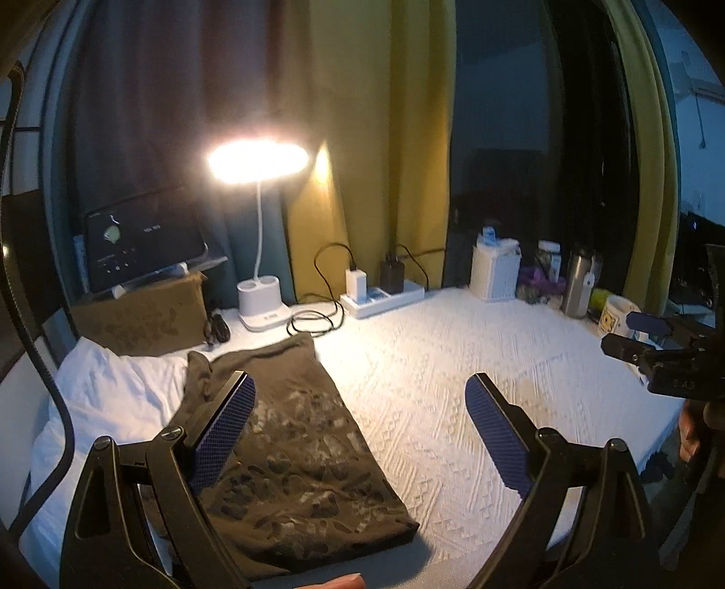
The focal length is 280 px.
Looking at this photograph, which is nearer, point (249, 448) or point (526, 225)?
point (249, 448)

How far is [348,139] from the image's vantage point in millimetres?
442

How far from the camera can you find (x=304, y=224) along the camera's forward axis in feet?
1.717

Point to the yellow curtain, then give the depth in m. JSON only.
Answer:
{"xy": [362, 136], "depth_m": 0.456}

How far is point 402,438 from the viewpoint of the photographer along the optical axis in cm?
30.8

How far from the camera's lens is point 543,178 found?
28.95 inches

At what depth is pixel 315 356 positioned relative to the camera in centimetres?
41.6

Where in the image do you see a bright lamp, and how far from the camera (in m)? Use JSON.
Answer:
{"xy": [258, 160], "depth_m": 0.383}

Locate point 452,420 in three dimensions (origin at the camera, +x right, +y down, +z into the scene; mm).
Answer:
(118, 156, 329)

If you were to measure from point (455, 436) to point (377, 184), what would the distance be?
47.2 cm

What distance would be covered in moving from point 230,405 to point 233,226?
0.483 meters

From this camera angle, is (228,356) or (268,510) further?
(228,356)

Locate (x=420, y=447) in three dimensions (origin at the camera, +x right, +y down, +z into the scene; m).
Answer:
(0.068, 0.173, 0.294)

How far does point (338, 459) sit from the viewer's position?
26.1cm

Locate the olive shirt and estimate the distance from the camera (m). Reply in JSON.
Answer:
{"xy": [290, 434], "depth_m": 0.280}

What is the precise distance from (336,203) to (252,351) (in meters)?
0.301

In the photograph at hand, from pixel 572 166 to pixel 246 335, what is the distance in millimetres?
1241

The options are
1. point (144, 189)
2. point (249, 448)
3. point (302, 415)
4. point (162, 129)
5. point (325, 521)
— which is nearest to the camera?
point (325, 521)

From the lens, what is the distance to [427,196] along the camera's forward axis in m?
0.547

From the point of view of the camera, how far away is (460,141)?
1.895 feet
